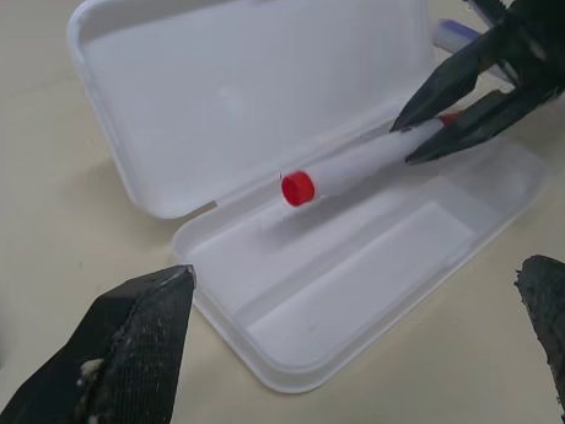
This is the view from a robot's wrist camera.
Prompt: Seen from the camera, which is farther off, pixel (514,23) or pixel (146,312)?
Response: Looks like pixel (514,23).

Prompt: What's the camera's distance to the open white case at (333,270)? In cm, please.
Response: 21.9 centimetres or so.

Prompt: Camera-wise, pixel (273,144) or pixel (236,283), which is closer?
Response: Pixel (236,283) is nearer.

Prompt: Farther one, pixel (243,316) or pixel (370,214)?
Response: Pixel (370,214), it's more distant.

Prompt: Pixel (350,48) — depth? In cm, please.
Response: Approximately 25.9 centimetres.

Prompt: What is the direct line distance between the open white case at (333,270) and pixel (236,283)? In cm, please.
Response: Best guess: 4.4 centimetres.

